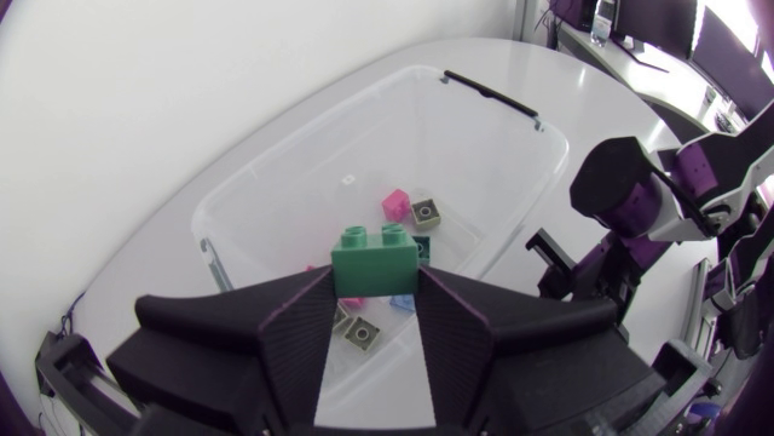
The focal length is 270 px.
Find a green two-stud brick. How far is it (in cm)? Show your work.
Pixel: (376, 257)
Opposite edges: (333, 264), (420, 257)
Apparent size = √((420 − 333)² + (264 − 257)²) = 87 px
Actual size ≈ 3.1 cm
Depth = focal length × actual size ÷ apparent size = 270 × 3.1 ÷ 87 = 9.6 cm
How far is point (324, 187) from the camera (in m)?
0.28
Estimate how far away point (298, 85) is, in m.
0.56
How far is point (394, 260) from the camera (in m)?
0.10
